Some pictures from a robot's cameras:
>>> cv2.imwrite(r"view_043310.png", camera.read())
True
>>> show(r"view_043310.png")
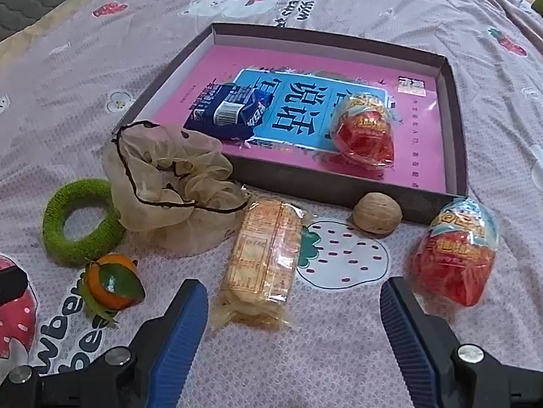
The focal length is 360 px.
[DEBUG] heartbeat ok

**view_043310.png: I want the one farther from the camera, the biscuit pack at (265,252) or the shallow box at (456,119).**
The shallow box

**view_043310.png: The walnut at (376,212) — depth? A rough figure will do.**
~24 centimetres

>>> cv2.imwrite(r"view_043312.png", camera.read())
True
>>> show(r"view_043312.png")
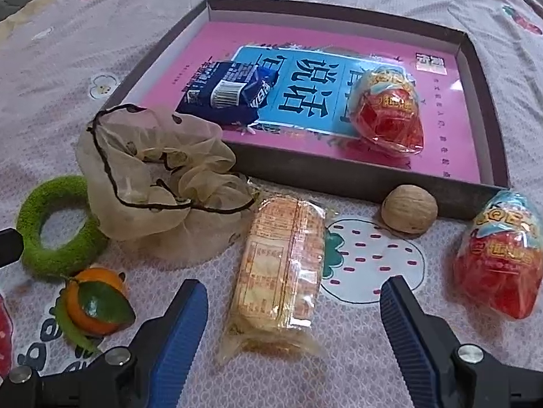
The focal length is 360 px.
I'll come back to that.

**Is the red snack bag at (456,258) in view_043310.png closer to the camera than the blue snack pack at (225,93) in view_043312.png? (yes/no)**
Yes

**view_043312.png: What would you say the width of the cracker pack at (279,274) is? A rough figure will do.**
~4 centimetres

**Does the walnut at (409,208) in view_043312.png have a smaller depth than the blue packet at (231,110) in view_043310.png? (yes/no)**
Yes

